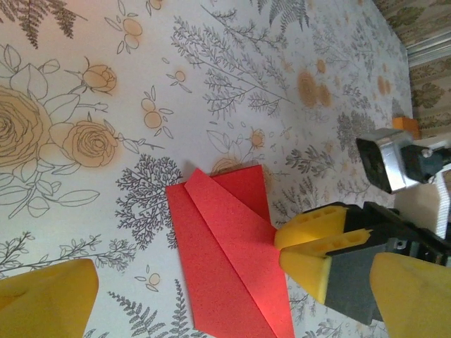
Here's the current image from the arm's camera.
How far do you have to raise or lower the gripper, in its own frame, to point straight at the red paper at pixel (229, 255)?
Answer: down by 3.1 inches
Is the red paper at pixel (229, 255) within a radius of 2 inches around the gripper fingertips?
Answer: no
